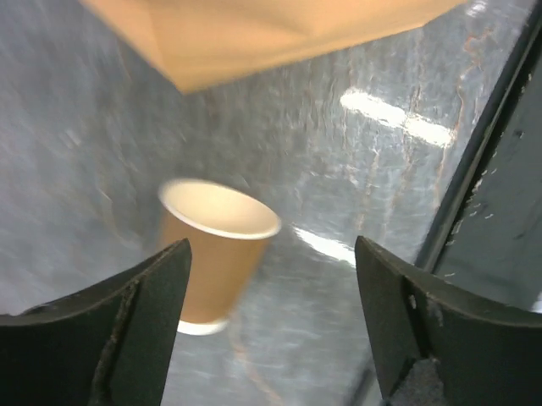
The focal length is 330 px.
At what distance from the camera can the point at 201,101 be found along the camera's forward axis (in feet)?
0.889

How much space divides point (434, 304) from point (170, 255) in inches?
3.47

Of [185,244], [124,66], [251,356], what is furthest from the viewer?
[251,356]

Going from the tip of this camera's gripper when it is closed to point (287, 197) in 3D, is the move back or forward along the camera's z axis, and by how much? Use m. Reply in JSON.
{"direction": "forward", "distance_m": 0.141}

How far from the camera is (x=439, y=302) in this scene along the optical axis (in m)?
0.079

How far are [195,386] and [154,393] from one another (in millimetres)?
238

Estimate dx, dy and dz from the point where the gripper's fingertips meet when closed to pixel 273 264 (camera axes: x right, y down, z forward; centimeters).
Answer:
(-0.1, 3.6, 15.0)

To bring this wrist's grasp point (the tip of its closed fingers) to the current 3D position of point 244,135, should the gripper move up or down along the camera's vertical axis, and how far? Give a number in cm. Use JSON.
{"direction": "up", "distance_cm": 7.6}

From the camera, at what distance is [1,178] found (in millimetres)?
267

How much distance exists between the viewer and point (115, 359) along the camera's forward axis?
0.080m

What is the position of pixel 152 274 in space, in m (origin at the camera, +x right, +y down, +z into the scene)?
(-0.039, 0.022, 0.103)

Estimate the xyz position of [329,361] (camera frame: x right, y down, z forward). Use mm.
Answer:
(52, 153, 320)

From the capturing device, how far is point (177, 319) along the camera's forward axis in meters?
0.129

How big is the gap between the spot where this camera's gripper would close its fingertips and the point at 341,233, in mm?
163

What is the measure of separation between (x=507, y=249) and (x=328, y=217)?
17.9 cm

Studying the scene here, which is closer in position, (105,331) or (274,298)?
(105,331)

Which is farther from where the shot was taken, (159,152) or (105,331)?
(159,152)

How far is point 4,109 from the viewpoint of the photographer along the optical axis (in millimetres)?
259

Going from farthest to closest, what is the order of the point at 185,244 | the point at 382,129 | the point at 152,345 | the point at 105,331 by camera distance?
the point at 382,129, the point at 185,244, the point at 152,345, the point at 105,331

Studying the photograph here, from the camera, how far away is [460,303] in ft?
0.259

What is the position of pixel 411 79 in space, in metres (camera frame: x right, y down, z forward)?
(0.116, -0.107, 0.283)

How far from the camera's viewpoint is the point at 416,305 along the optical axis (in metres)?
0.085

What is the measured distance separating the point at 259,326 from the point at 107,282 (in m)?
0.234

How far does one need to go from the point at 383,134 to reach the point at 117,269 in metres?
0.260

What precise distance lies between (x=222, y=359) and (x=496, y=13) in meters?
0.391

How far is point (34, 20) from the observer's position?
25.1cm

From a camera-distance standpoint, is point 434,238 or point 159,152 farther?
point 434,238
